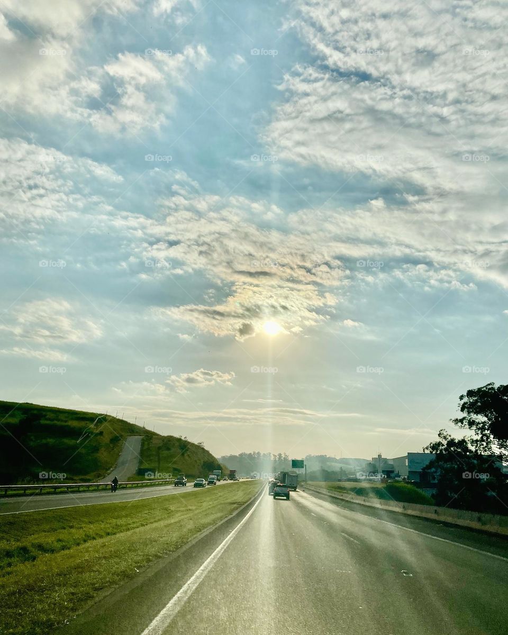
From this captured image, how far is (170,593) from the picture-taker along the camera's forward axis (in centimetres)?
899

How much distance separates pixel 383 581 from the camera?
10.6 meters

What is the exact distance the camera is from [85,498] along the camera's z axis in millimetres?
40344

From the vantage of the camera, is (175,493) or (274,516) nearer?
(274,516)

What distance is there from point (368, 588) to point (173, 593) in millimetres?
3873

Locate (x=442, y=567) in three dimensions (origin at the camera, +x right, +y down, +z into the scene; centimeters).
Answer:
(490, 648, 1286)

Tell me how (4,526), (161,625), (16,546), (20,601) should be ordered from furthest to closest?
(4,526) → (16,546) → (20,601) → (161,625)

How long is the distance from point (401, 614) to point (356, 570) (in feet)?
13.7

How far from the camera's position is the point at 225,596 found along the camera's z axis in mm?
8906

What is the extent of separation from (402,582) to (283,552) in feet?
17.3

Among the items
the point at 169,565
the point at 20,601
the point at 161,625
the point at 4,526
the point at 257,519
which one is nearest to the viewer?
the point at 161,625

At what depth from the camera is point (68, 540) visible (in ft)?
56.5

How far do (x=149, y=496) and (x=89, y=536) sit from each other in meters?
33.0

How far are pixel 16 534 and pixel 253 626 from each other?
1460 centimetres

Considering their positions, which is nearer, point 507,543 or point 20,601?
point 20,601

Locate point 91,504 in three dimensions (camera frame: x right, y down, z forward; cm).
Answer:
(-1059, 1218, 3225)

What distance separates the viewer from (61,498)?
37.5 metres

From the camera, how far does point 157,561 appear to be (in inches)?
508

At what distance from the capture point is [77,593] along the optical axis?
892 centimetres

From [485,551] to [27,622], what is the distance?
15.1 metres

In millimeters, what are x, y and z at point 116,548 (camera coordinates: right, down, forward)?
(-4107, 6882, 14758)

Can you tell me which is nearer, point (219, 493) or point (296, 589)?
point (296, 589)

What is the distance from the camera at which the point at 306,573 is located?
452 inches
